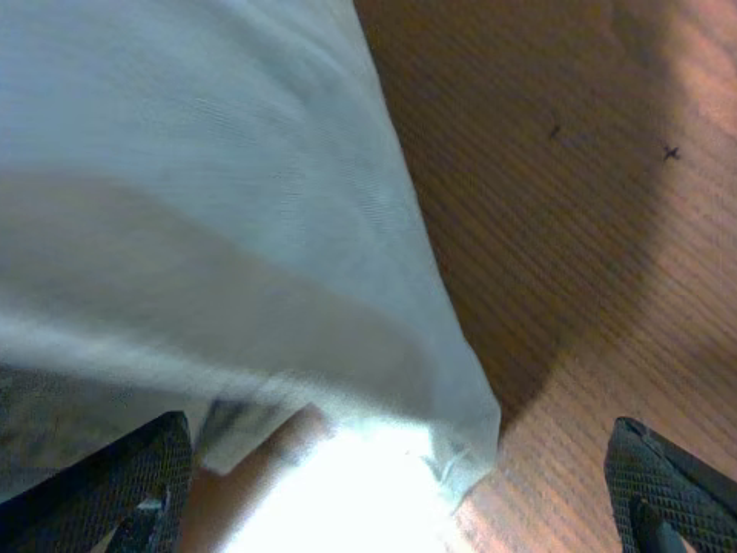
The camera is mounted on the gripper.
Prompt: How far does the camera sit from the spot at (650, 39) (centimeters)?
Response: 16 cm

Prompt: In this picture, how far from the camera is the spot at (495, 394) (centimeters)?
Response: 16 cm

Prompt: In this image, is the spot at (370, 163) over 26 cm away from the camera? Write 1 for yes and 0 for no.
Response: 0

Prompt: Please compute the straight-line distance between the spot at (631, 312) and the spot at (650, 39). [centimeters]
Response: 9 cm

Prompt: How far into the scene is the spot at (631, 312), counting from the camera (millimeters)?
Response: 156 mm

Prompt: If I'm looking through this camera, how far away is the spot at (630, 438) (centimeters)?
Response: 9 cm

